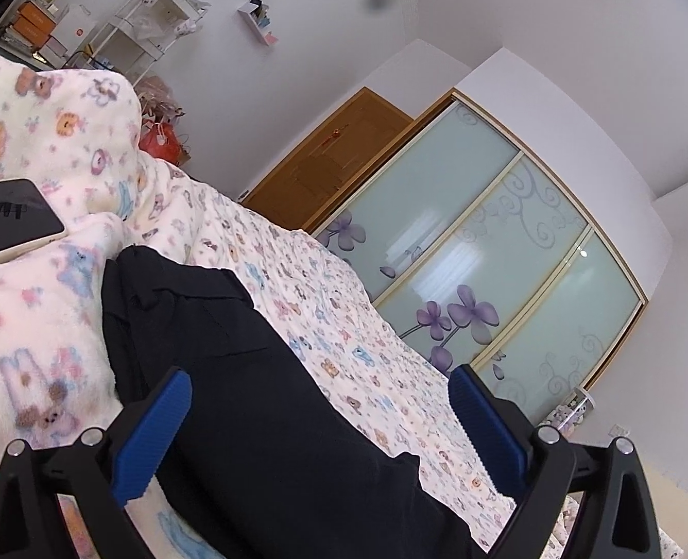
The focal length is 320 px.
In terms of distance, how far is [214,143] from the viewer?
2.43m

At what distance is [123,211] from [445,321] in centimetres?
220.6

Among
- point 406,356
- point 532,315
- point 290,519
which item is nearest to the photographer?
point 290,519

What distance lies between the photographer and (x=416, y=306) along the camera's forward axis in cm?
225.9

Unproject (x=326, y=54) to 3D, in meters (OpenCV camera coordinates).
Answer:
(-0.122, -2.103, 2.421)

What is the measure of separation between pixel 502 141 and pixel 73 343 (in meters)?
2.83

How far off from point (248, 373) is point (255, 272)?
0.910 feet

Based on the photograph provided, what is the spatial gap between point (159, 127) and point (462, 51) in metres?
3.21

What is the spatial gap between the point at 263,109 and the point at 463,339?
256.2 centimetres

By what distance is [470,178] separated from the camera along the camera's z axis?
2.26 m

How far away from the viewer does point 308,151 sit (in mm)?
3165

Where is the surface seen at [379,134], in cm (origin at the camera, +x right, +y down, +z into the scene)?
(37.6, -147.0, 296.7)

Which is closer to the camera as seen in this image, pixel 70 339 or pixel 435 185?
pixel 70 339

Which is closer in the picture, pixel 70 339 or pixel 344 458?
pixel 70 339

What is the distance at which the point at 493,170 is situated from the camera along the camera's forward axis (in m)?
2.22

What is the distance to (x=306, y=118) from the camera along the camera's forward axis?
10.012 feet

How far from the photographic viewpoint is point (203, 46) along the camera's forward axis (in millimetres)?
1566

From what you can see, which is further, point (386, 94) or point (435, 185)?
point (386, 94)

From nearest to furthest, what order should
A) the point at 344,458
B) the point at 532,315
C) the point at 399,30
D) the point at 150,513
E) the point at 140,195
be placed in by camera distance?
the point at 150,513 → the point at 344,458 → the point at 140,195 → the point at 532,315 → the point at 399,30

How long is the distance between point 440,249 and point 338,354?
1890 millimetres

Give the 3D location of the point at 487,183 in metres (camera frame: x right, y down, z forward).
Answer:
(1.134, -0.750, 2.226)

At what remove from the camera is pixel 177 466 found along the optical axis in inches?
5.18

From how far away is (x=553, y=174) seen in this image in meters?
2.07
